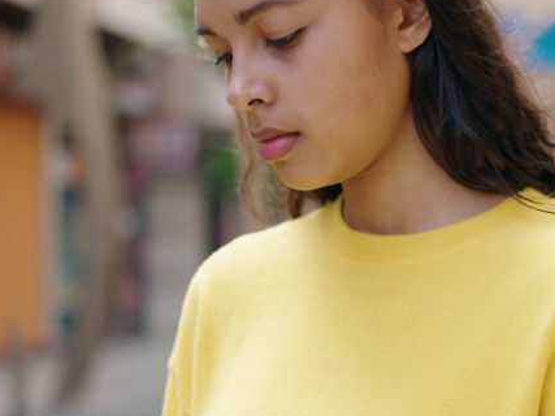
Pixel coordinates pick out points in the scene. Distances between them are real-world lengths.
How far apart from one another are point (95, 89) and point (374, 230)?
12174 mm

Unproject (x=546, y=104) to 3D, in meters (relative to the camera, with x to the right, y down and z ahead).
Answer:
(0.35, -0.13, 1.85)

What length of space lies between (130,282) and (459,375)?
23533 mm

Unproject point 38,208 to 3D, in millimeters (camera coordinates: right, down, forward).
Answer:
(-3404, 15, 21284)

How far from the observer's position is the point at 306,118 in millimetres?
1579

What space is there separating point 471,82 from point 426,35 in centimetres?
8

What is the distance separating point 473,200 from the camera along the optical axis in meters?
1.68

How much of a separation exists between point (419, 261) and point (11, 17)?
18.3 m

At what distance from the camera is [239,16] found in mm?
1557

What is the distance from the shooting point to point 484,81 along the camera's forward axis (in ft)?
5.60

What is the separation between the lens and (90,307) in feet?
45.3

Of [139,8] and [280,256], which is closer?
[280,256]

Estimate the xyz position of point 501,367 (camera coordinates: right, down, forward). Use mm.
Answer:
(234, 167, 1499)

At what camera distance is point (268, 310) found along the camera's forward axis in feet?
5.79

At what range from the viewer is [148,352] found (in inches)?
855

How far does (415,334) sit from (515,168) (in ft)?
0.87

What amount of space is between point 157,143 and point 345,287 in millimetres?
19918

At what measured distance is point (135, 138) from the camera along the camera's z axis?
21.9 metres

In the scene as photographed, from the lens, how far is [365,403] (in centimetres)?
156

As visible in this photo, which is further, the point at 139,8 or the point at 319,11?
the point at 139,8
